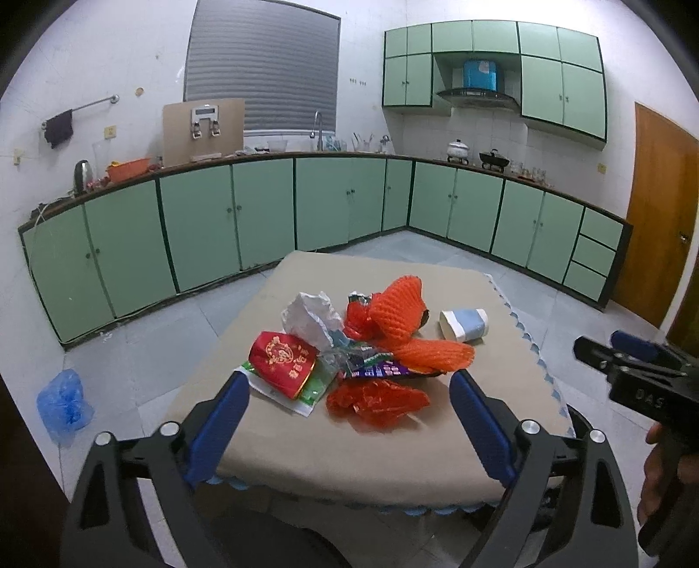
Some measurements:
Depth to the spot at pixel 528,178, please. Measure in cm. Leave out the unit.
168.9
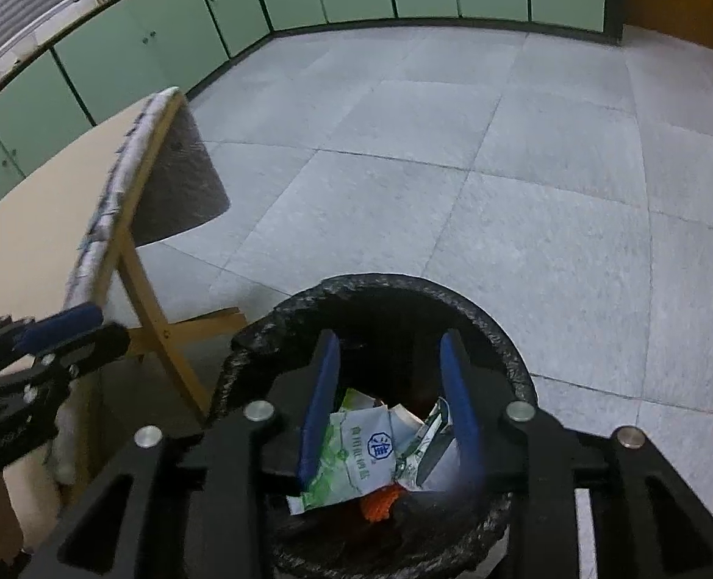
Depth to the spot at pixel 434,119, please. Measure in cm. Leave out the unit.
105.4
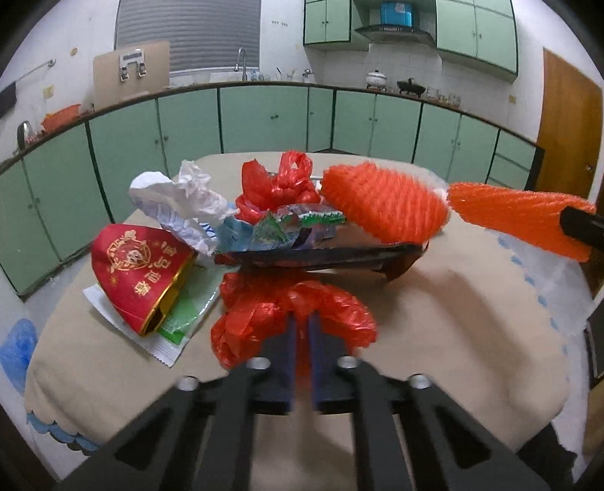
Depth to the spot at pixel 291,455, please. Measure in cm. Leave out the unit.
8.6
